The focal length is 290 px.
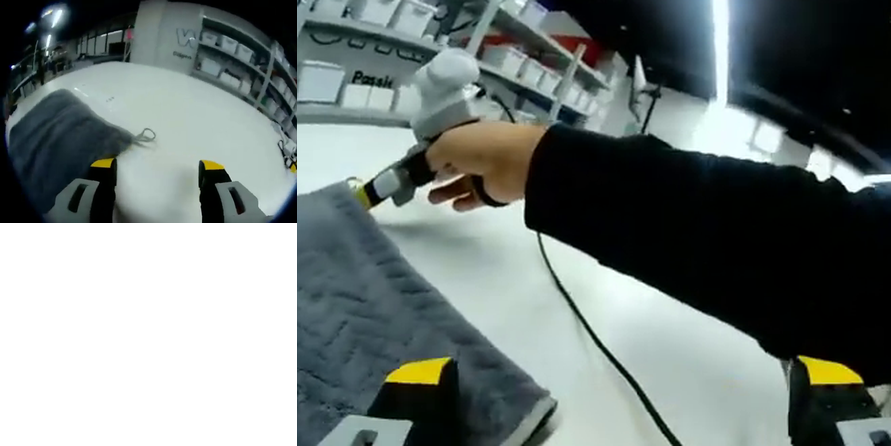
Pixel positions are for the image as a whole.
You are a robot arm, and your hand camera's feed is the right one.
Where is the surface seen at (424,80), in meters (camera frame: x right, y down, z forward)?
(-0.163, -0.135, 0.212)

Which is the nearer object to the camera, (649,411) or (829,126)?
(649,411)

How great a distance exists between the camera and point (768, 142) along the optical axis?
4728 millimetres

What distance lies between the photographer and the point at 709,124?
5235 millimetres

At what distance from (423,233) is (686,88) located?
6141 mm

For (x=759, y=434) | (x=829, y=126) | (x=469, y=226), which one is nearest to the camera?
(x=759, y=434)

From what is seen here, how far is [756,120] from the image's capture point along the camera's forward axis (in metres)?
4.808

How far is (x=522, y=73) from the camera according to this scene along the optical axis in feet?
9.273

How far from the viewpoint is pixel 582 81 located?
167.90 inches

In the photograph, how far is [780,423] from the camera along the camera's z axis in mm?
154

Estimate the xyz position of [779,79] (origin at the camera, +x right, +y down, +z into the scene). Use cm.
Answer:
(258.3, -212.5, 308.9)

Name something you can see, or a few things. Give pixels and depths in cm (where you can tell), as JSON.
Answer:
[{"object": "dark sleeve", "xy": [751, 251], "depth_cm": 14.9}, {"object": "black cable", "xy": [649, 407]}]

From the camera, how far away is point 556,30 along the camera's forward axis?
11.894 ft

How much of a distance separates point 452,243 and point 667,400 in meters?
0.247

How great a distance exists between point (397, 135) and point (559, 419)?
34.57 inches

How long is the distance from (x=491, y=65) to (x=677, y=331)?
3.084 metres

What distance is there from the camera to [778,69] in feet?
9.475

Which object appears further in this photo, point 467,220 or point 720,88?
point 720,88
